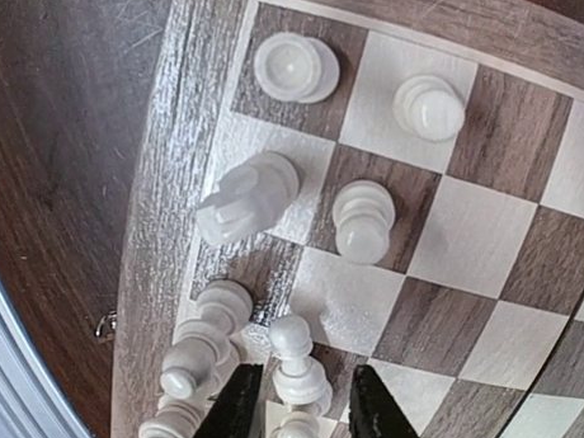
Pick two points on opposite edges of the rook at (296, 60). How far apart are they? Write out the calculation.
Physical size ~ 1.3 cm
Edge pixels: (296, 33), (296, 102)
Apparent size = 102 - 33 = 69 px
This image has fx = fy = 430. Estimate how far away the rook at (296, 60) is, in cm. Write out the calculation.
Distance from the camera = focal length * physical size / apparent size = 430 * 1.3 / 69 = 8.1 cm
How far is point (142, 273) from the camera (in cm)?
12.9
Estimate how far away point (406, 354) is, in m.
0.120
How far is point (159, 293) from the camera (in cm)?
13.0
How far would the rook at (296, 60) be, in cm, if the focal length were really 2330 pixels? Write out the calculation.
Distance from the camera = focal length * physical size / apparent size = 2330 * 1.3 / 69 = 43.9 cm
